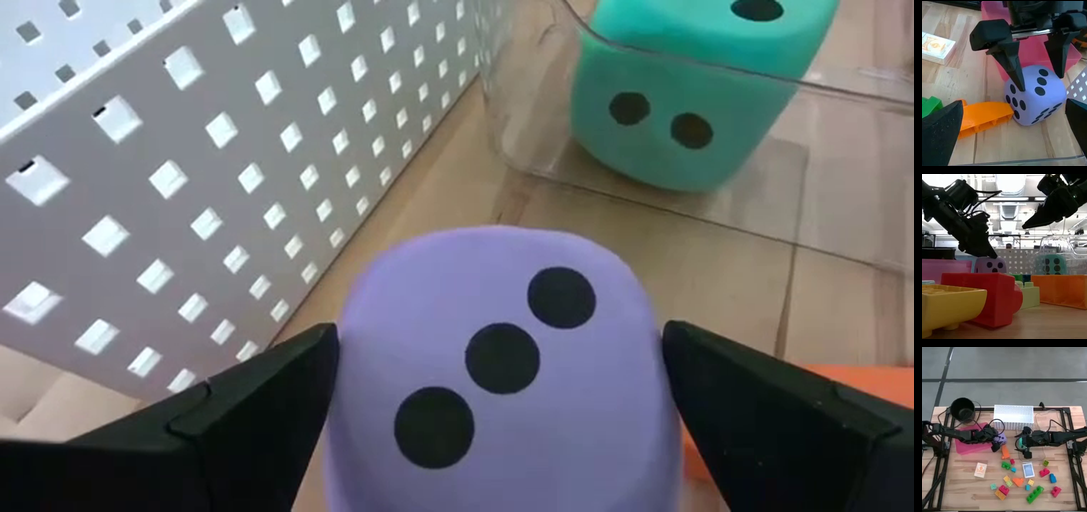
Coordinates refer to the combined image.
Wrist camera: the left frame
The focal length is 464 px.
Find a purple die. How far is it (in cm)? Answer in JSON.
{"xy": [499, 372], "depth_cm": 9.9}
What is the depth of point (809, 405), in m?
0.066
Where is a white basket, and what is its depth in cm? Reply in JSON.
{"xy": [215, 185], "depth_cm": 13.3}
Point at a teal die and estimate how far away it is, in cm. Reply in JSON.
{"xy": [698, 86], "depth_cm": 17.0}
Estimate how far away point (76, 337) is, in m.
0.112
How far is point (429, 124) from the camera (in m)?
0.239
